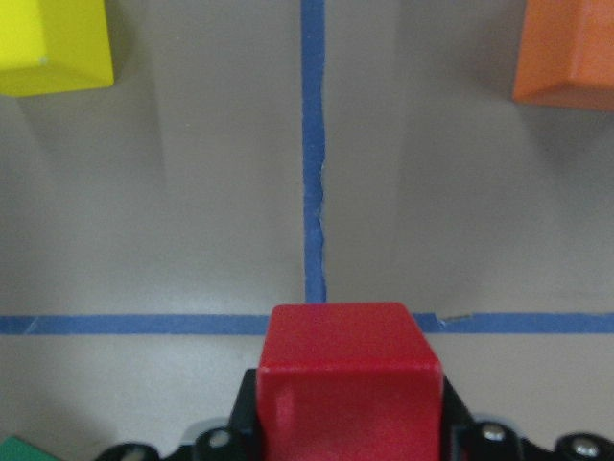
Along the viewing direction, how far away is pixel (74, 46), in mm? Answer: 160 mm
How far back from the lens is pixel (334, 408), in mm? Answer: 117 mm
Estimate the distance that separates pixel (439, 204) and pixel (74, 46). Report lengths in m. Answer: 0.156 m
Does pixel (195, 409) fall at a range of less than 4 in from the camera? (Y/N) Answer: N
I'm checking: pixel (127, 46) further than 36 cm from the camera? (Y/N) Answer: N
